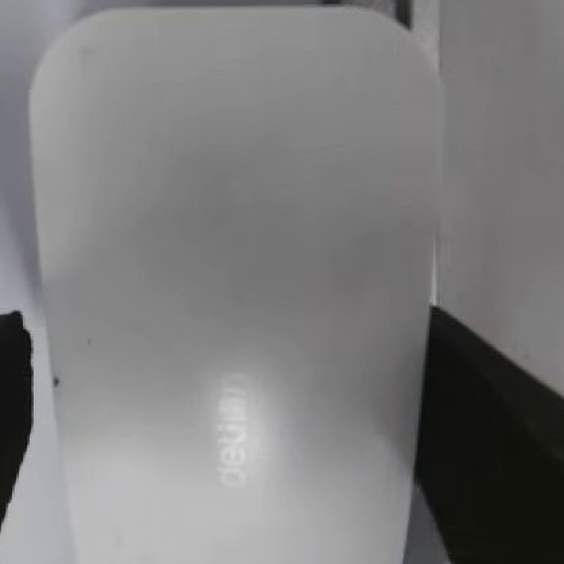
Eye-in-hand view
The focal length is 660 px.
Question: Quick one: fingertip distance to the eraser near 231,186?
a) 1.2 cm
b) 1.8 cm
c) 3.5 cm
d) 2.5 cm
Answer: c

